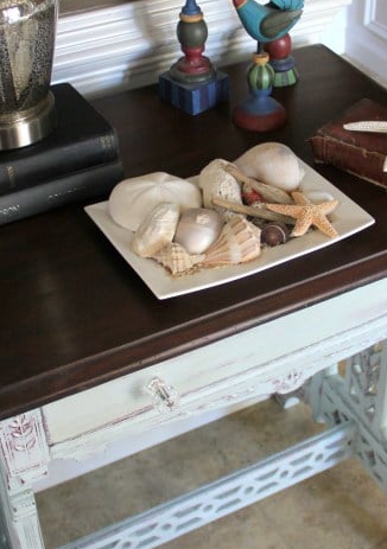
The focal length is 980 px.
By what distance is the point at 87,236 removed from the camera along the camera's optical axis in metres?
1.26

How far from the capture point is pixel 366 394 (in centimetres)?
178

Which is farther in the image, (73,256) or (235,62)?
(235,62)

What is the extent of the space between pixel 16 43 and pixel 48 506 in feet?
3.28

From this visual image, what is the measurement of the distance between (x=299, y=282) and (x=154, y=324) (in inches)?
7.4

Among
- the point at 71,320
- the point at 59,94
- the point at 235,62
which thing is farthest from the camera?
the point at 235,62

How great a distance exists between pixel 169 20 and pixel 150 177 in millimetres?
427

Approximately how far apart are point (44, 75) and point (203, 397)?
472mm

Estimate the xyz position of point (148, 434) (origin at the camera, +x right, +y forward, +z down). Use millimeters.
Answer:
(-89, 1956, 321)

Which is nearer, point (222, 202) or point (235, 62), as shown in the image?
point (222, 202)

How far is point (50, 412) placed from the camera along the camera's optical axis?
113 cm

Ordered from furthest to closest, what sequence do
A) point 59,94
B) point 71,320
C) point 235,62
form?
point 235,62 → point 59,94 → point 71,320

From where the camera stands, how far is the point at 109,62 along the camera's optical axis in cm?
158

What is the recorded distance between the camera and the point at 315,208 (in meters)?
1.23

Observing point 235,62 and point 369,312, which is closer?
point 369,312

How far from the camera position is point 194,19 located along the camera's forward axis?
1.45 metres

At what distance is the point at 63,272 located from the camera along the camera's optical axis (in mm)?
1207

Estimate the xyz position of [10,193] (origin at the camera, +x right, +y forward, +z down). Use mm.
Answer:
(-234, 1260, -103)

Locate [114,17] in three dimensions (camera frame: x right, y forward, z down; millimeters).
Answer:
(-123, 1540, -403)

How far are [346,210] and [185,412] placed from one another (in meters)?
0.34

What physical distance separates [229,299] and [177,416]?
18 cm

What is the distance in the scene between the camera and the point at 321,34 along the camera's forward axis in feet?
5.82

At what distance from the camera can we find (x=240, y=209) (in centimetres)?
124
